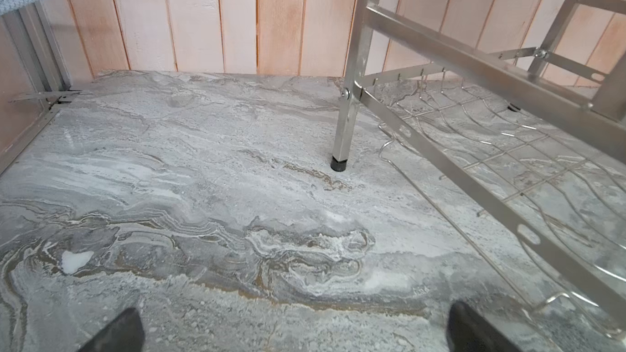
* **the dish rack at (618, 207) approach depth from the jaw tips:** 179 millimeters
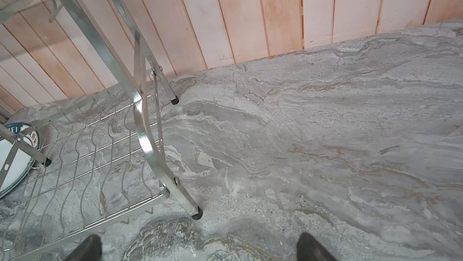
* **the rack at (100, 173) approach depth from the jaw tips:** 286 millimeters
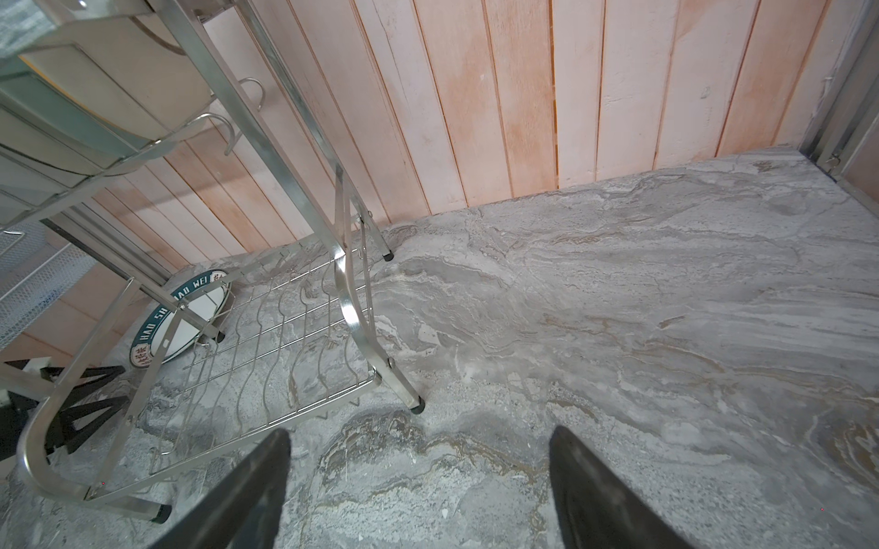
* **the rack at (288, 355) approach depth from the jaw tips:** 280 millimeters
